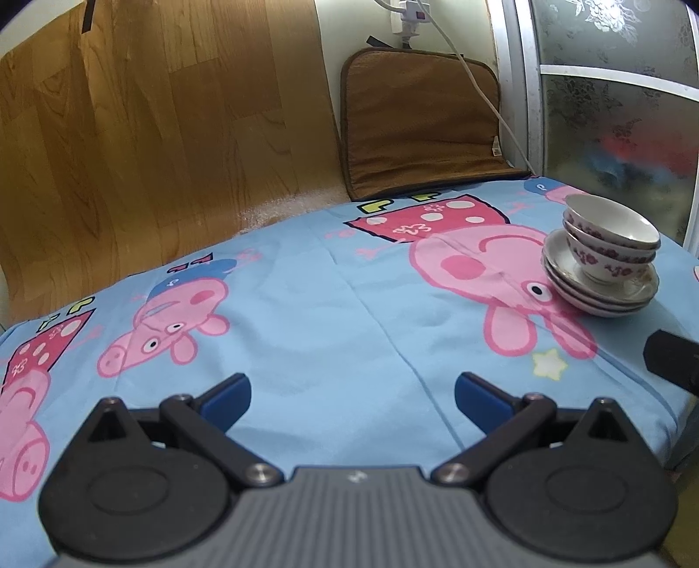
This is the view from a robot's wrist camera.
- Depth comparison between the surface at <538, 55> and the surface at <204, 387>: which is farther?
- The surface at <538, 55>
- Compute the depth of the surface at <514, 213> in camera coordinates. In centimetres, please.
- 39.9 cm
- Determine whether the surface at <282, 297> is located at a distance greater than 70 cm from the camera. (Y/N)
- N
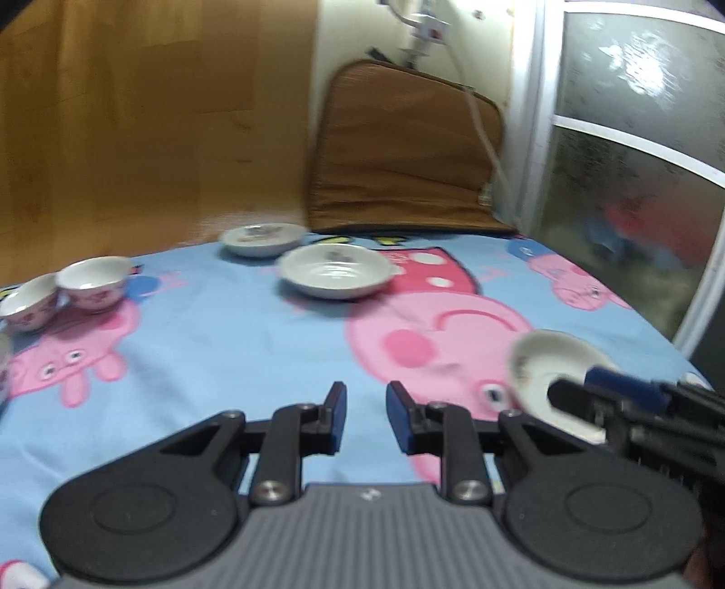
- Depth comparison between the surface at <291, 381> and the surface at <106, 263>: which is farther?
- The surface at <106, 263>
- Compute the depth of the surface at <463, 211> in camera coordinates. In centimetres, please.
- 62.4 cm
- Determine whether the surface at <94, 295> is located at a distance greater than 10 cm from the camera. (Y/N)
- Y
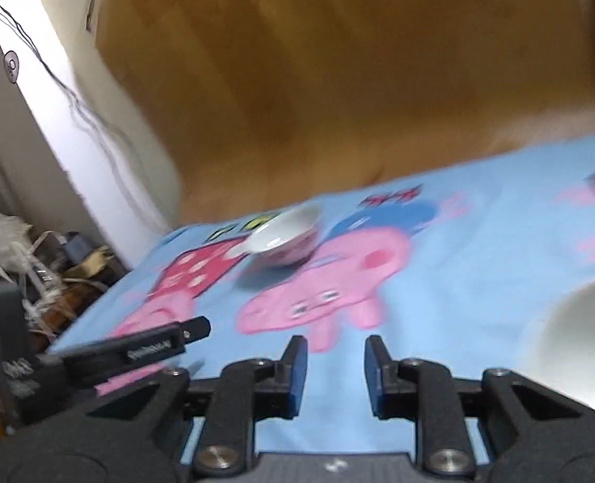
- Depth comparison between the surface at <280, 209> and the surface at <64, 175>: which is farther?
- The surface at <64, 175>
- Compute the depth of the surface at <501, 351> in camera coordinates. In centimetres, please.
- 19.7 cm
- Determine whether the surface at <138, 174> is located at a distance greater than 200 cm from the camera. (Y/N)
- N
